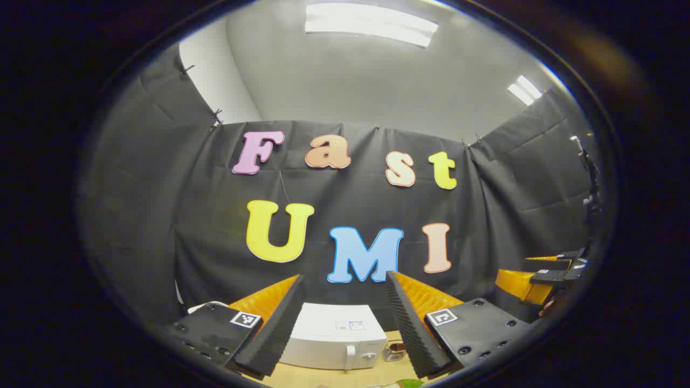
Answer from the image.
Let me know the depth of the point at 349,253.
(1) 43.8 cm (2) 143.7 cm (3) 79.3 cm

(3)

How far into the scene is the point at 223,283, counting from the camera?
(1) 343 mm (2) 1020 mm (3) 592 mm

(3)

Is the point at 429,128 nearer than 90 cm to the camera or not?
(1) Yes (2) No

(2)

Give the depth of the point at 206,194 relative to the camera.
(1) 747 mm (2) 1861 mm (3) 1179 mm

(1)

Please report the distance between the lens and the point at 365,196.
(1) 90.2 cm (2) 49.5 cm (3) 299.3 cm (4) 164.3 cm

(1)

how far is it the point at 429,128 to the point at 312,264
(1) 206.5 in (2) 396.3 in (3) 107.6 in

(3)

